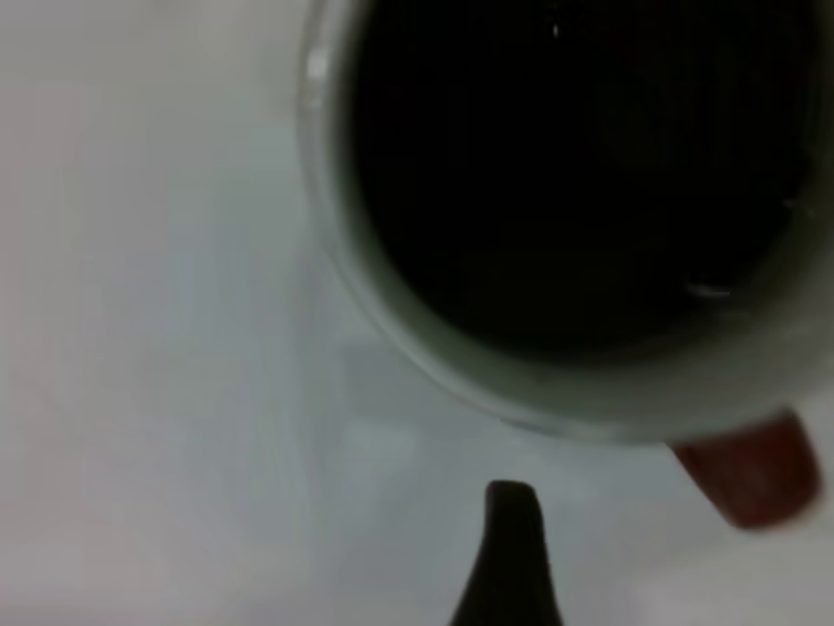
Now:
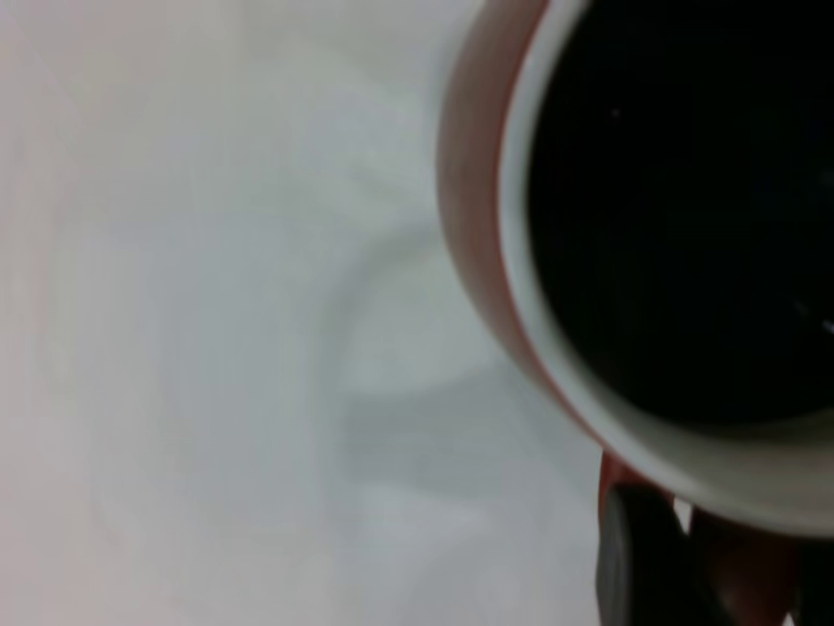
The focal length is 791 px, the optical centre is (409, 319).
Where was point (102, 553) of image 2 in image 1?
out of view
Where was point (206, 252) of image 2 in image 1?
out of view
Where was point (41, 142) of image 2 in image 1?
out of view
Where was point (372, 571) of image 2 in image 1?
[228, 328]
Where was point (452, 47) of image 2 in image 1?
out of view
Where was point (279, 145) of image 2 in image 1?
out of view
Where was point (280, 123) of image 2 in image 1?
out of view
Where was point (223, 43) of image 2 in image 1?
out of view
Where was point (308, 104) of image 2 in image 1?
out of view
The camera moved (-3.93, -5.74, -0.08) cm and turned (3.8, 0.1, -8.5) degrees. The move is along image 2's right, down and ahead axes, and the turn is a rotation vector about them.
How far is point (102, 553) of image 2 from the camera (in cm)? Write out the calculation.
Same point in image 1: out of view, so can't triangulate
Depth by eye ≈ 21.1 cm
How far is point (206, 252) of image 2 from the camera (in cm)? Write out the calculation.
Same point in image 1: out of view, so can't triangulate
Depth by eye ≈ 19.3 cm
